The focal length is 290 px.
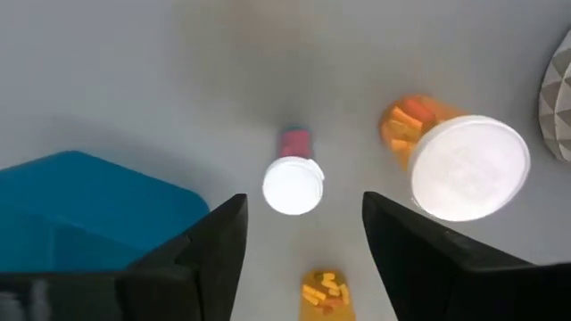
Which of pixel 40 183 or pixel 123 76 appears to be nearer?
pixel 40 183

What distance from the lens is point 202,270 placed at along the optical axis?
62 mm

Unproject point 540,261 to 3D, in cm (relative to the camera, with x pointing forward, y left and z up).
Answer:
(20.2, -18.0, -7.2)

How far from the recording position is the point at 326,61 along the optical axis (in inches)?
6.51

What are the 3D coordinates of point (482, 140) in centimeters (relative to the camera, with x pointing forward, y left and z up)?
(11.2, -7.7, 0.7)

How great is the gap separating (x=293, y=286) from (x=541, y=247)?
0.583 feet

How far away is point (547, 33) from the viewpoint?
0.494 ft

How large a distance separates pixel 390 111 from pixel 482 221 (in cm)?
10.3

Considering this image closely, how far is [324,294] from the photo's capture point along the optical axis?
0.213 m

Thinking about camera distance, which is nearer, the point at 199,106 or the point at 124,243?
the point at 124,243

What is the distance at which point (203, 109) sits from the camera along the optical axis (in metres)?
0.182

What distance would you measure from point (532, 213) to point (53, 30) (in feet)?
1.047

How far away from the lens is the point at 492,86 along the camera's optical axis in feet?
0.533

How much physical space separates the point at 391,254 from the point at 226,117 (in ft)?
0.429

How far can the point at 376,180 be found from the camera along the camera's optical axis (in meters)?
0.191

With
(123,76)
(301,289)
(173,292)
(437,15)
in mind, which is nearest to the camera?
(173,292)

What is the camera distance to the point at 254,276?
0.761 feet
